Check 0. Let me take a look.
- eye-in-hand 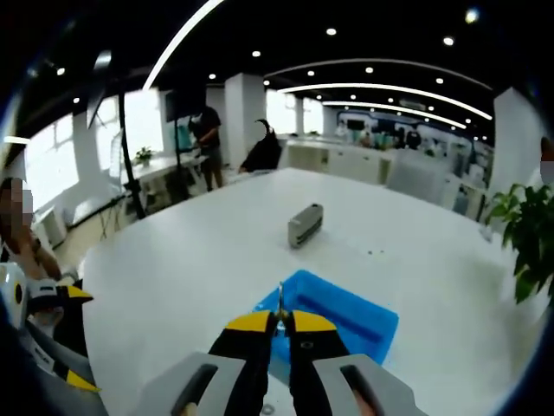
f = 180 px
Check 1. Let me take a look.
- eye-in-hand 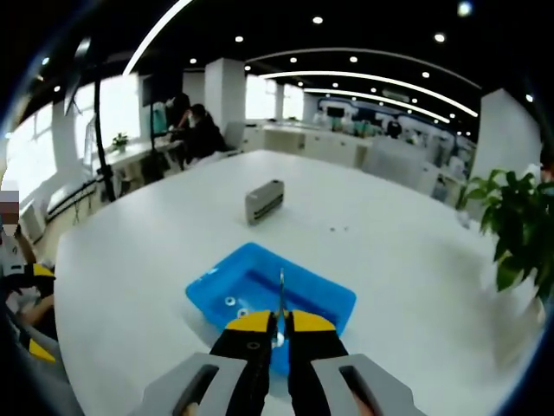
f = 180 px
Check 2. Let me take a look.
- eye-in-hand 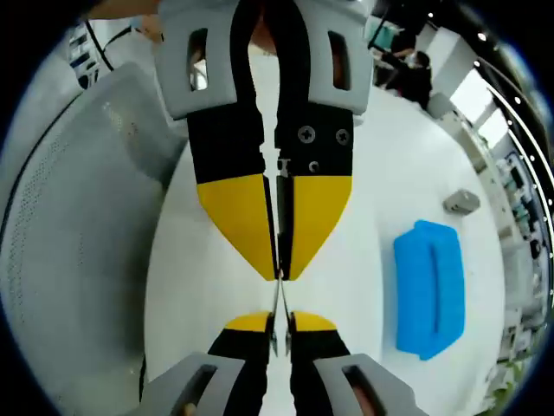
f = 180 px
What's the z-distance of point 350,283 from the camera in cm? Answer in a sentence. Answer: From the viewpoint of this photo, point 350,283 is 18.5 cm away.
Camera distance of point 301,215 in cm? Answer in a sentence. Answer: Point 301,215 appears at a camera distance of 6.4 cm.
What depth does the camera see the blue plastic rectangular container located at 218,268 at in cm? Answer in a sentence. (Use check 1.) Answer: Along the camera's viewing axis, the blue plastic rectangular container located at 218,268 is 22.5 cm out.
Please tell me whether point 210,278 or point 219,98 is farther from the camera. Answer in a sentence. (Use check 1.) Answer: Of point 210,278 and point 219,98, the one with the larger depth is point 219,98.
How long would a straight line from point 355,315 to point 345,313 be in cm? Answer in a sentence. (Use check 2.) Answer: Taking depth into account, point 355,315 and point 345,313 are 1.3 cm apart.
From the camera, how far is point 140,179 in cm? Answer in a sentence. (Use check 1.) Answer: The estimated depth of point 140,179 from the camera is 218.0 cm.
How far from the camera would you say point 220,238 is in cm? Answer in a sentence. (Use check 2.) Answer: The distance from the camera to point 220,238 is 18.1 cm.
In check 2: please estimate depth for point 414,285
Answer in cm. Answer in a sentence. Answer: The camera depth at point 414,285 is 16.3 cm.
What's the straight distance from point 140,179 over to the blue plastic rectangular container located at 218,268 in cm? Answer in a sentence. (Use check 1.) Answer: The direct distance between point 140,179 and the blue plastic rectangular container located at 218,268 works out to 291.6 cm.
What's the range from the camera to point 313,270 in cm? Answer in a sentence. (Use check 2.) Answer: The distance between the camera and point 313,270 comes out to 18.4 cm.
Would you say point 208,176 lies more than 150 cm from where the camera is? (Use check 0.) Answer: yep
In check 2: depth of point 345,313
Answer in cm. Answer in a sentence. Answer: Looking through the camera, point 345,313 is about 17.1 cm away.
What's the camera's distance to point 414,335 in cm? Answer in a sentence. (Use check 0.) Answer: The camera is separated from point 414,335 by 18.9 cm.
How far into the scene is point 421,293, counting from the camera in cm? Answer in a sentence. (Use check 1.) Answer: From the lens, point 421,293 is about 23.8 cm away.
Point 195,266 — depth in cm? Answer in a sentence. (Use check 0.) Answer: Point 195,266 lies at roughly 35.7 cm from the camera.
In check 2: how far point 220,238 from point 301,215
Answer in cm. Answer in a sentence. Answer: The straight-line distance between point 220,238 and point 301,215 is 13.7 cm.
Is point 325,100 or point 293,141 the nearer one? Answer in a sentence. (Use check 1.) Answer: Between point 325,100 and point 293,141, the lens is nearest to point 293,141.
